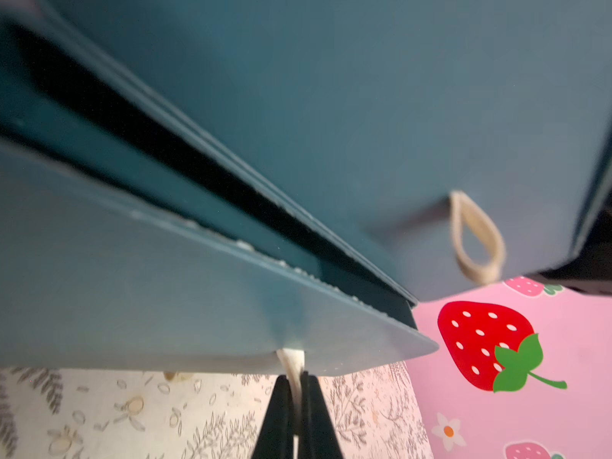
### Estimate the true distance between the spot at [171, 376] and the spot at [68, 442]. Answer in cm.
about 5.3 centimeters

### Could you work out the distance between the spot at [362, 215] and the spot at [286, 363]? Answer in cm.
about 6.2 centimeters

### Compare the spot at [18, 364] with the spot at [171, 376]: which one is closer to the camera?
the spot at [18, 364]

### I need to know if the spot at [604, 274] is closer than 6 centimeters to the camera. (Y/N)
N

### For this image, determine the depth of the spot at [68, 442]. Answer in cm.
about 11.5 centimeters

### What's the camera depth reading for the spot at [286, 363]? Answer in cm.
about 9.3 centimeters

